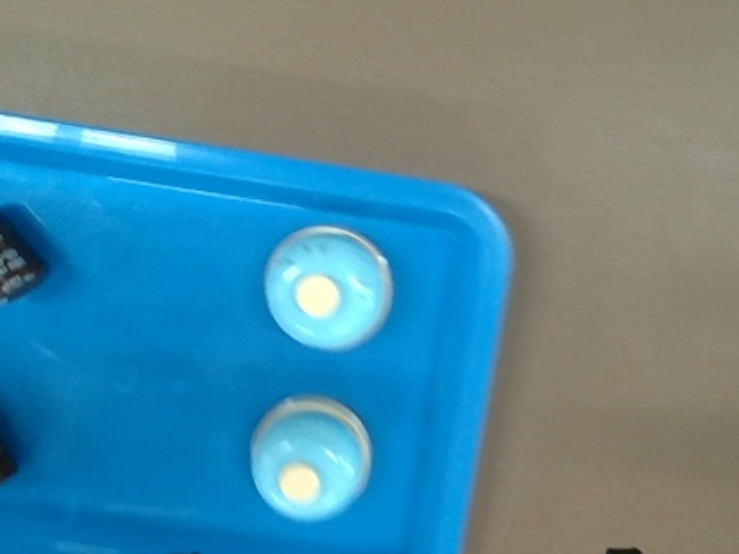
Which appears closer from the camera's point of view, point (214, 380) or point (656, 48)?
point (656, 48)

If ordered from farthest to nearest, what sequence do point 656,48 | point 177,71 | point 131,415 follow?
point 131,415 > point 177,71 > point 656,48

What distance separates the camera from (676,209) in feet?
1.14

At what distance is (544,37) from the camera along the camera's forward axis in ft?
1.13

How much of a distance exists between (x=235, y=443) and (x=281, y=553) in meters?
0.07

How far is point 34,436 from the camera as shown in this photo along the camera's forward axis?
15.76 inches

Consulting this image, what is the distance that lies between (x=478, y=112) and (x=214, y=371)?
19.9cm

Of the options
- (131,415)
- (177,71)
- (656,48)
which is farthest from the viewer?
(131,415)

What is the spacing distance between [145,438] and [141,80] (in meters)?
0.19

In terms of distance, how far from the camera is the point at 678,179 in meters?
0.35

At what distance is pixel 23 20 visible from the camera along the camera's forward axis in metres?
0.37

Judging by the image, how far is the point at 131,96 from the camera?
37.2 centimetres

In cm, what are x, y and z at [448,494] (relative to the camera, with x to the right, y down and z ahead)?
(4.1, 11.4, 34.9)

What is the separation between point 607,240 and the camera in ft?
1.16

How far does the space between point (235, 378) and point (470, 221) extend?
15.7 cm

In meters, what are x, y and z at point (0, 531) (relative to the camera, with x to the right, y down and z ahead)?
(-0.211, 0.148, 0.411)

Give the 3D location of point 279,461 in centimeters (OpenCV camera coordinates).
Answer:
(-4.5, 9.3, 34.8)

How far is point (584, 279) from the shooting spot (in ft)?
1.18

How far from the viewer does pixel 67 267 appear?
385mm

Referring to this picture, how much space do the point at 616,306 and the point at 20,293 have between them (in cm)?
31.3

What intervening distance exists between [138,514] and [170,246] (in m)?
0.16

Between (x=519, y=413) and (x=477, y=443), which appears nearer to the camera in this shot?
(x=477, y=443)
